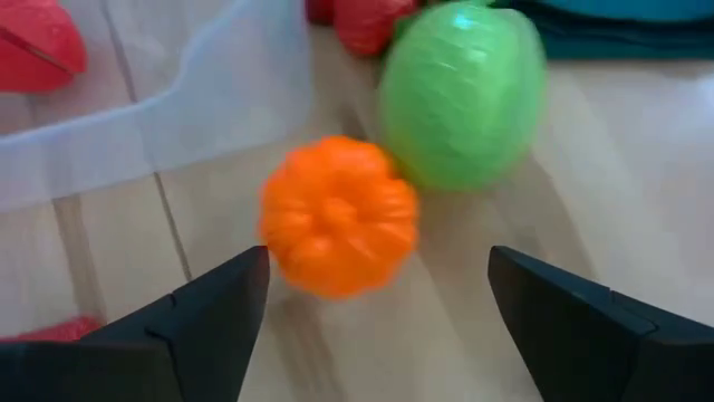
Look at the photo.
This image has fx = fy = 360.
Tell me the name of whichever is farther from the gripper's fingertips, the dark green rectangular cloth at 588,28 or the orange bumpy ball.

the dark green rectangular cloth

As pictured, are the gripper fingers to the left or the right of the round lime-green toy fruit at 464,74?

left

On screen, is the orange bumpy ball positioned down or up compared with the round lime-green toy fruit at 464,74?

down

